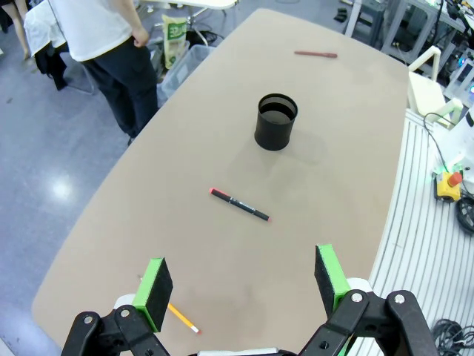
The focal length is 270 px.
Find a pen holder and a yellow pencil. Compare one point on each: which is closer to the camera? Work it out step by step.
Pen holder: pixel (277, 107), depth ~ 56.6 cm
Yellow pencil: pixel (188, 322), depth ~ 43.8 cm
Depths: 43.8 < 56.6
Answer: yellow pencil
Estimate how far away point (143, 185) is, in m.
0.559
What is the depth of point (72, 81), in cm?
195.7
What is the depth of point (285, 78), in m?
0.705
